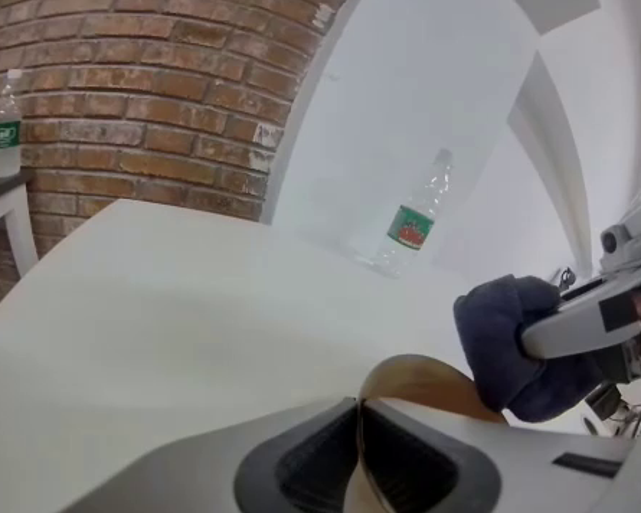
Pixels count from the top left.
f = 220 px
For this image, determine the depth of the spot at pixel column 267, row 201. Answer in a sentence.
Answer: The distance between the lens and the spot at pixel column 267, row 201 is 47.4 centimeters.
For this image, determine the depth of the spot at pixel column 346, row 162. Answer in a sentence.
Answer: The distance between the lens and the spot at pixel column 346, row 162 is 35.7 centimeters.
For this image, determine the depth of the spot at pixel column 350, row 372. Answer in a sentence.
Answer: The distance between the lens and the spot at pixel column 350, row 372 is 15.6 centimeters.
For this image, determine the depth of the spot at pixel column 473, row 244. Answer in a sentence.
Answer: The distance between the lens and the spot at pixel column 473, row 244 is 86.0 centimeters.
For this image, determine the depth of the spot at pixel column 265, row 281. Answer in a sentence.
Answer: The distance between the lens and the spot at pixel column 265, row 281 is 23.0 centimeters.
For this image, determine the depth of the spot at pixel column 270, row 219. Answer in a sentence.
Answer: The distance between the lens and the spot at pixel column 270, row 219 is 39.2 centimeters.
